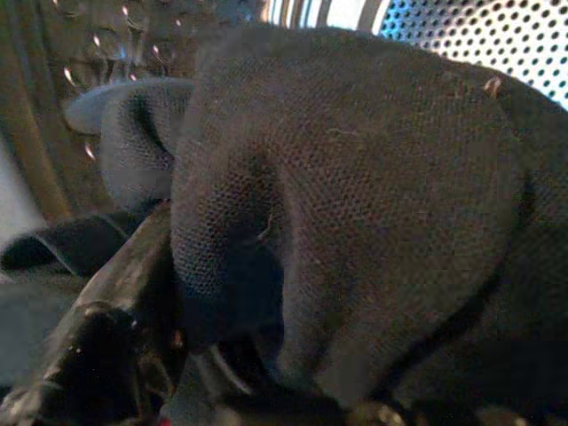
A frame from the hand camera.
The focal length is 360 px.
Q: From where this photo was taken, how far away is the surface at (x=540, y=67)? (in cm) Digits only.
A: 41.2
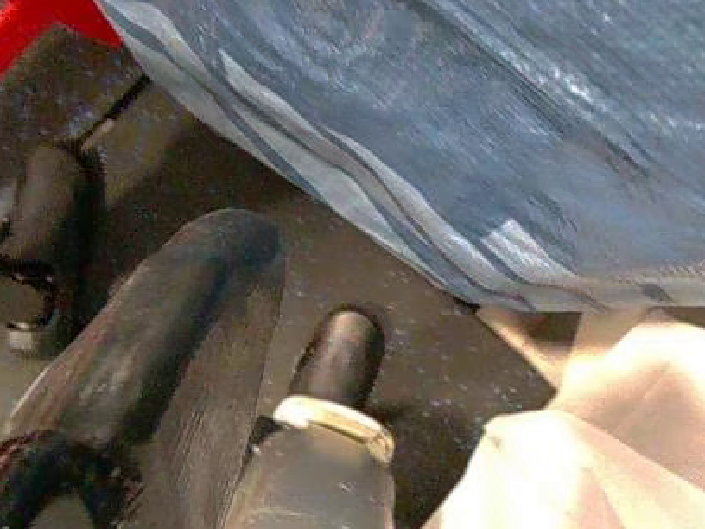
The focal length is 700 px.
Q: From where this photo was taken, how far away is the surface at (x=607, y=178)? (in cm) Digits only.
A: 19.4
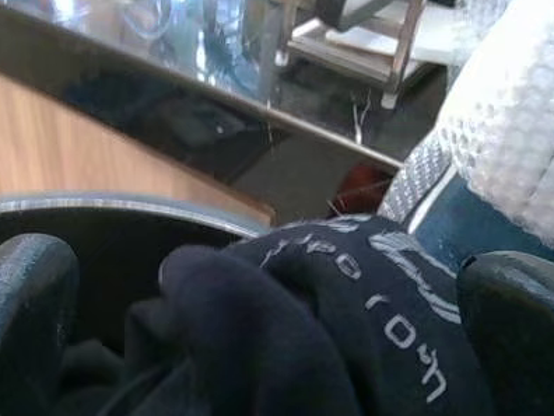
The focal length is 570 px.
Q: From where this photo was taken, how far away is the surface at (x=314, y=158)? (in cm) Digits only.
A: 45.3
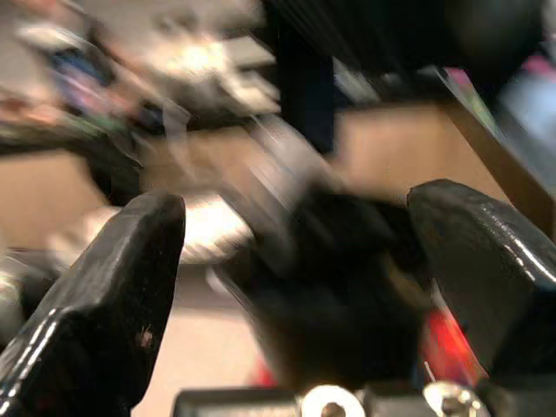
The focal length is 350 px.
Q: From where this photo was taken, how far away is the surface at (x=463, y=320)? (in cm) Digits only.
A: 8.0
